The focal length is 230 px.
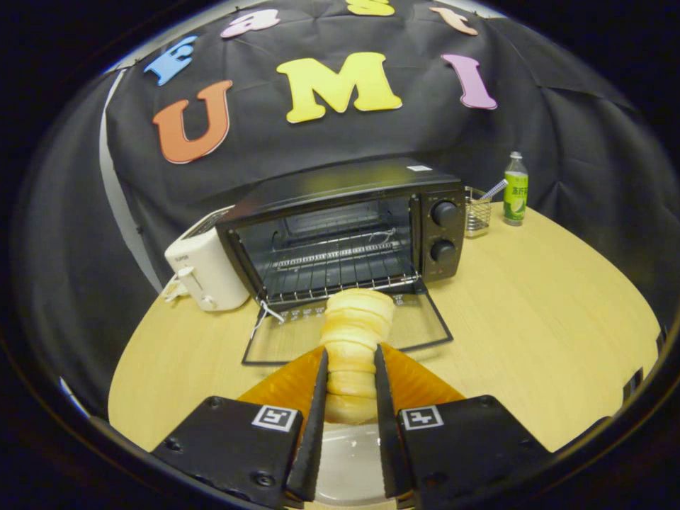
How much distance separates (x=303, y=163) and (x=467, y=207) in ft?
1.466

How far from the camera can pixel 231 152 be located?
0.547 m

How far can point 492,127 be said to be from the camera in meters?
0.523

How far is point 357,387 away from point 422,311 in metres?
0.229

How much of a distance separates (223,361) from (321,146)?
61.8 cm

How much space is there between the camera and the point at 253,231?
1.116 ft

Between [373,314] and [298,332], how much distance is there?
0.650 ft

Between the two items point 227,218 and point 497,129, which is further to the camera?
point 497,129

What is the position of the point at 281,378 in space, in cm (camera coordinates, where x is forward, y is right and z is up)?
(9.5, -3.0, -7.0)

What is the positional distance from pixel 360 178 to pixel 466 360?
31.5 cm

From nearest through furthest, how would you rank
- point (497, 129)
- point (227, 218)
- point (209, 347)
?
1. point (227, 218)
2. point (209, 347)
3. point (497, 129)

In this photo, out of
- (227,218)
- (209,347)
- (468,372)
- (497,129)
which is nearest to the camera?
(468,372)

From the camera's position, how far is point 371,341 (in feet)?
0.435

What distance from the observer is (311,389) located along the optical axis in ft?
0.287

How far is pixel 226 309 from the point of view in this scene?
1.224ft

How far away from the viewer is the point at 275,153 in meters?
0.567

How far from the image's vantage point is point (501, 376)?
17.7 centimetres

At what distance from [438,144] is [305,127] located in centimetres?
39.8

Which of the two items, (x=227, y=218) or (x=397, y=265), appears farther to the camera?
(x=397, y=265)

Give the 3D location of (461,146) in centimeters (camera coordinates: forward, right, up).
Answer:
(56.9, 37.9, 40.3)

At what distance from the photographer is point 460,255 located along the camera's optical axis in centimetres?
30.9

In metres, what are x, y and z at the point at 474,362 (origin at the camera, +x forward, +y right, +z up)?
(0.208, 0.160, -0.149)
